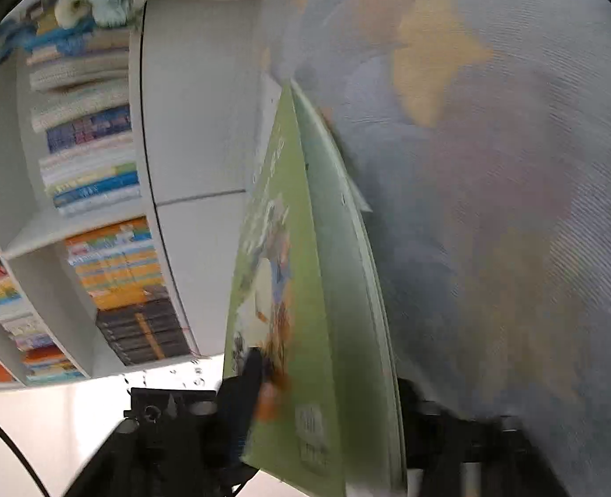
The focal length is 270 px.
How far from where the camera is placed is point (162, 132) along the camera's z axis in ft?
1.246

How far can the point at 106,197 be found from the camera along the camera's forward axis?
0.409 metres

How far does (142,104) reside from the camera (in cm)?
33.7

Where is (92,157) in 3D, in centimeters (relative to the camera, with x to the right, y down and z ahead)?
(-39.0, -18.0, 36.4)

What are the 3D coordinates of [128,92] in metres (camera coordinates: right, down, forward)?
(-0.280, -0.258, 0.311)

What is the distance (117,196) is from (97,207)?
5.1 cm

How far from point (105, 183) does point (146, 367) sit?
58.3 cm

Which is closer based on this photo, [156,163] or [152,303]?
[156,163]

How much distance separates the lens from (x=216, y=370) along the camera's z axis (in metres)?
1.578

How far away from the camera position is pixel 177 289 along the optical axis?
56.3 cm

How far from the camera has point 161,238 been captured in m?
0.485

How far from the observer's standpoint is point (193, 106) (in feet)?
1.242

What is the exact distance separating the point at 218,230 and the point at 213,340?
34.9 centimetres

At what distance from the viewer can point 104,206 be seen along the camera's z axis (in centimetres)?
41.0

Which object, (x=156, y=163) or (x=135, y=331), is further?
(x=135, y=331)

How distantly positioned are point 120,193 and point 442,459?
56.1 centimetres

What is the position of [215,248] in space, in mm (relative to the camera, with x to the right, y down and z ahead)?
(-192, -2, 554)

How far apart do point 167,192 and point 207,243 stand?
142mm

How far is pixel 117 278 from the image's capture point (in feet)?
1.686

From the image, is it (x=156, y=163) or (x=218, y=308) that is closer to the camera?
(x=156, y=163)

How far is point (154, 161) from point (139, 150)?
36 millimetres
